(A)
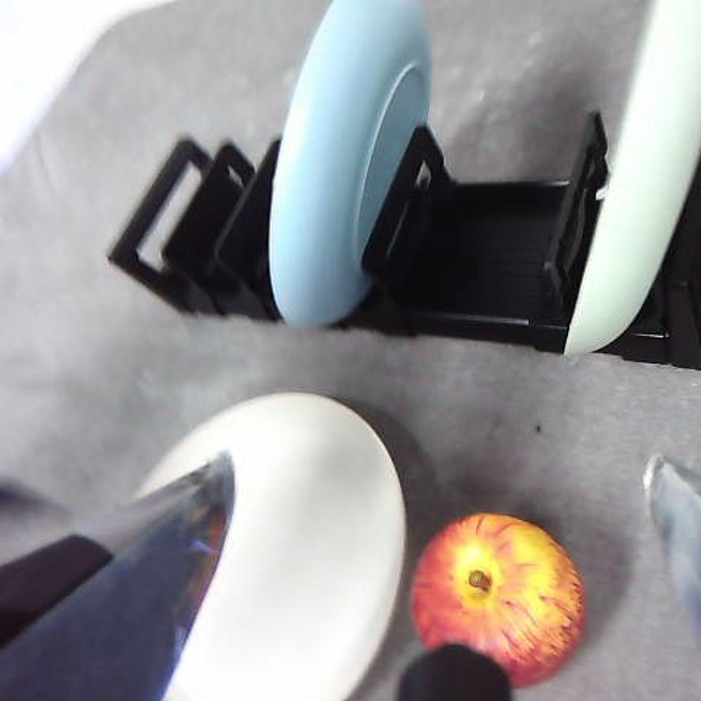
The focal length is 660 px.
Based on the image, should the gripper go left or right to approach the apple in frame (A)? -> right
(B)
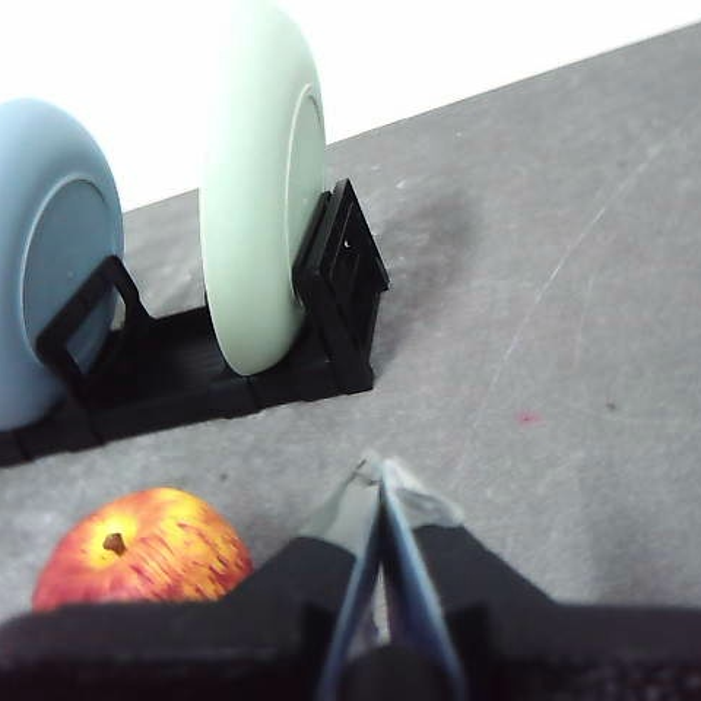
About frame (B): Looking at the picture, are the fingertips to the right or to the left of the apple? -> right
